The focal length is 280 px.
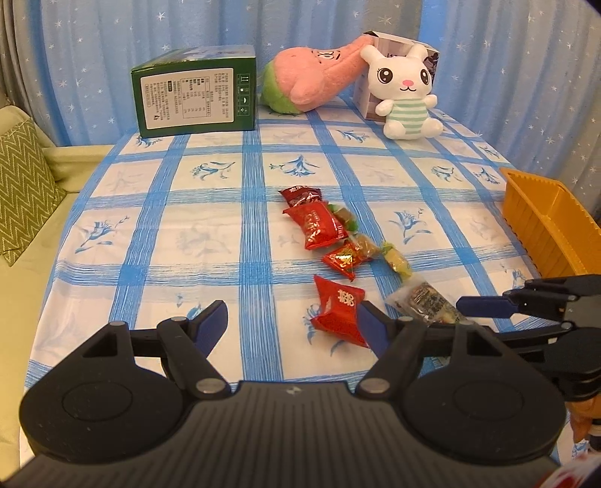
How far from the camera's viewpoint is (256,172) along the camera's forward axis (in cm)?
35.6

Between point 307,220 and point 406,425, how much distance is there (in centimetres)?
23.0

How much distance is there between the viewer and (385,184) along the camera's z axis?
1.191 ft

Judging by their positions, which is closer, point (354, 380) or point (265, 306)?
point (354, 380)

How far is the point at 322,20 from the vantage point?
23.80 inches

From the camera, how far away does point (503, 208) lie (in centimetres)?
34.3

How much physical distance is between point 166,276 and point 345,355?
16.9cm

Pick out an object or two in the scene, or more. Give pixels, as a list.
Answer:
- grey box (370, 97)
- orange bin (545, 221)

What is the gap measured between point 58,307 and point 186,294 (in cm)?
13.6

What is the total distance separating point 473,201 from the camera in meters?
0.361

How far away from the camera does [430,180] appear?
1.260 ft

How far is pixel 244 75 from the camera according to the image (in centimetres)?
38.2

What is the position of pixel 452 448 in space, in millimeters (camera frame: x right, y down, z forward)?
(31, 41, 36)

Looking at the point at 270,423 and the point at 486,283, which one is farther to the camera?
the point at 486,283

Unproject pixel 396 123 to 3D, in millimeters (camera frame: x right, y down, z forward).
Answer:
(181, -200, 441)

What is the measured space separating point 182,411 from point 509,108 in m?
1.006

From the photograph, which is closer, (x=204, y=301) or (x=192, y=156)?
(x=204, y=301)

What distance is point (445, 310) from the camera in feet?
0.675
